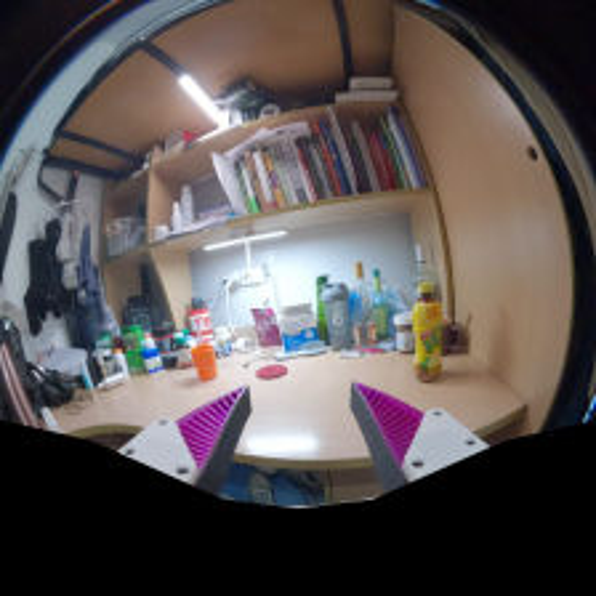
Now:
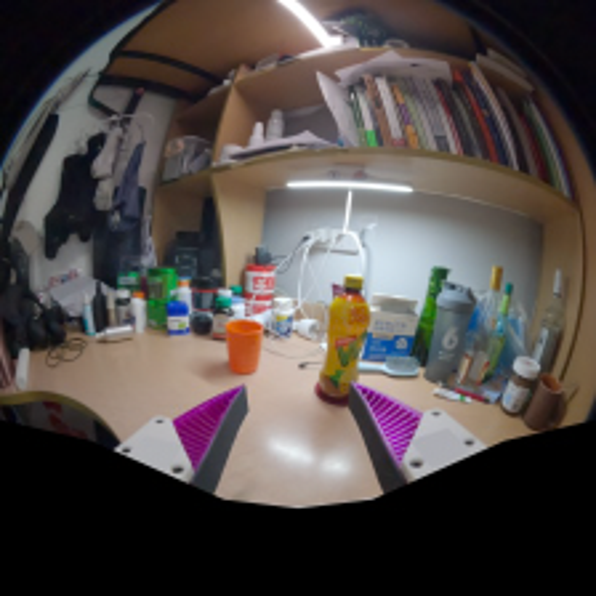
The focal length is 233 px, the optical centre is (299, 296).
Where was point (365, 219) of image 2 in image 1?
[265, 255]
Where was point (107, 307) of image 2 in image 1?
[99, 363]
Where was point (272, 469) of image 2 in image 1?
hidden
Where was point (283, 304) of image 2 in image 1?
[221, 332]
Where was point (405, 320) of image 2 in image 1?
[306, 318]
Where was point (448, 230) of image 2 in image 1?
[328, 245]
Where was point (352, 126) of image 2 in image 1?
[239, 195]
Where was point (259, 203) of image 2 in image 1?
[185, 262]
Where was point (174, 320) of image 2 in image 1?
[150, 362]
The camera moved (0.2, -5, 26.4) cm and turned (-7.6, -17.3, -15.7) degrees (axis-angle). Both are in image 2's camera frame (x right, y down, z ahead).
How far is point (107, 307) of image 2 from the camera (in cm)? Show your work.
Match in image 1: (99, 363)
Lens distortion: too large to triangulate
Depth by eye ≈ 46.4 cm
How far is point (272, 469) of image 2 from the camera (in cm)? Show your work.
Match in image 1: hidden, so can't triangulate
Depth by eye ≈ 22.2 cm
